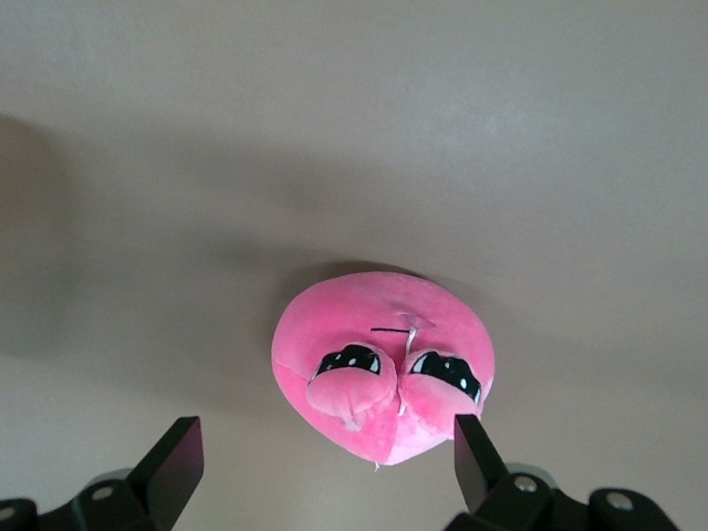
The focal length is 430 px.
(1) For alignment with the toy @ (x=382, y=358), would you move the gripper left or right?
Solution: Going by the photo, right.
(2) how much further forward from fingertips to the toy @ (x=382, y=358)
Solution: That'd be 10.5 cm.
